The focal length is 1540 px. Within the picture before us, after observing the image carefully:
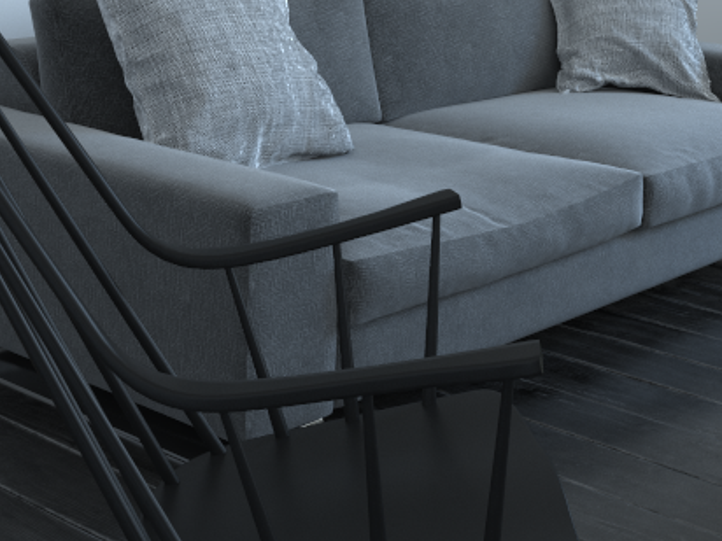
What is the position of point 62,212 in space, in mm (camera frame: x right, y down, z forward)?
(-337, -66, 1735)

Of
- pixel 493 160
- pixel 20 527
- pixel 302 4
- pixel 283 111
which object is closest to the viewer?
pixel 20 527

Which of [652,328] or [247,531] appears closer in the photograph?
[247,531]

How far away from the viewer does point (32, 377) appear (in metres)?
3.00

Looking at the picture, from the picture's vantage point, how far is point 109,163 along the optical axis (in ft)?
8.72

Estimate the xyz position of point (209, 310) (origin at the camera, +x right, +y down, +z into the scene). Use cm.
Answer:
(-25, 6, 251)

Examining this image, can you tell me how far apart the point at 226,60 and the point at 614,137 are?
1013mm

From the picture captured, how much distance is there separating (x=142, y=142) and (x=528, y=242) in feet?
2.50

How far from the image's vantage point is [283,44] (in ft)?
10.1

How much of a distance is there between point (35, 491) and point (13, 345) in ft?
1.46

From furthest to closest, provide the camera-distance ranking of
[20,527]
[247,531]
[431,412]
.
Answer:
[20,527]
[431,412]
[247,531]

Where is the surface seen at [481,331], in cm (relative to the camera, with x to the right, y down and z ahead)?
(23, 12, 297)

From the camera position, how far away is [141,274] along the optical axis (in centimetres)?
261

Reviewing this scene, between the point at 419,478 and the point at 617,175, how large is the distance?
1.64 m

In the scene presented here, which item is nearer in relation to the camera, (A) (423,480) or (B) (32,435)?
(A) (423,480)

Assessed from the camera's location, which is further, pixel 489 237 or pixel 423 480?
pixel 489 237

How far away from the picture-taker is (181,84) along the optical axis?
292 cm

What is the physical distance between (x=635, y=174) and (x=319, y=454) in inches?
63.6

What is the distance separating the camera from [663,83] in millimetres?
4175

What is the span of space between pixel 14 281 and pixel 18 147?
305 millimetres

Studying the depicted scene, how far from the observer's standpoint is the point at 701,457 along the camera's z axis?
277 cm

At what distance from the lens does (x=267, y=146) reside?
3060mm

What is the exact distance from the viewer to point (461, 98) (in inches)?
156
